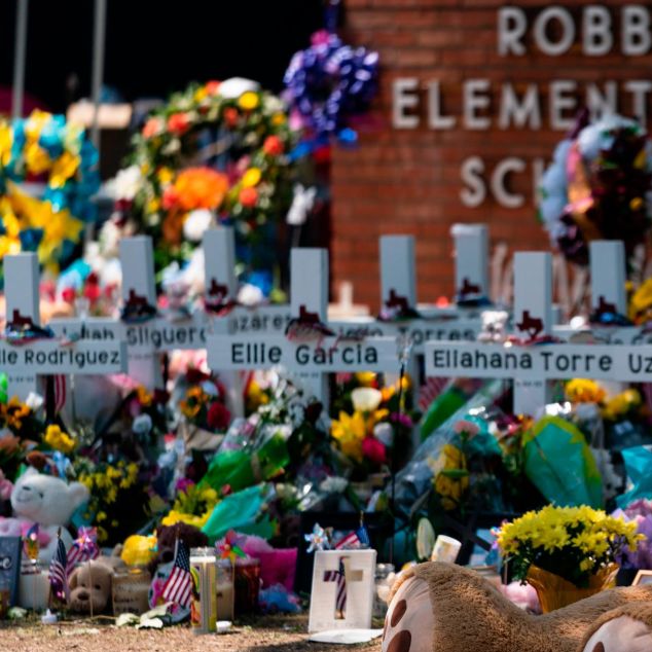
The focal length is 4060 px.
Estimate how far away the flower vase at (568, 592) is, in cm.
1309.4
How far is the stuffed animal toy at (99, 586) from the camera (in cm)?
1481.2
